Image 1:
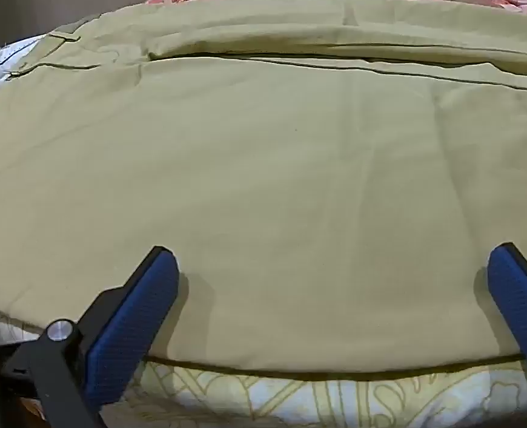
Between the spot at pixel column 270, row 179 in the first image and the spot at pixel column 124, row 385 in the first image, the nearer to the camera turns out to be the spot at pixel column 124, row 385 in the first image.
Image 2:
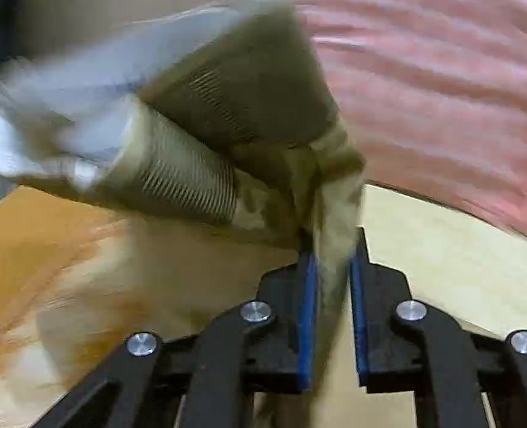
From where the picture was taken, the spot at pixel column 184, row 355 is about 7.6cm away.
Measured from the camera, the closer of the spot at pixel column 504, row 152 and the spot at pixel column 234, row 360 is the spot at pixel column 234, row 360.
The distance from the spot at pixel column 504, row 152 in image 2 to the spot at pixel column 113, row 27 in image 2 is 74.8cm.
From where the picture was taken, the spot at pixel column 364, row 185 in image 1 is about 14.4cm away.
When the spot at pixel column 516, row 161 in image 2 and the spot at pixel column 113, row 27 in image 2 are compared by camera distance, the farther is the spot at pixel column 113, row 27 in image 2.
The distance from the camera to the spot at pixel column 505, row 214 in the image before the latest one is 11.8cm.
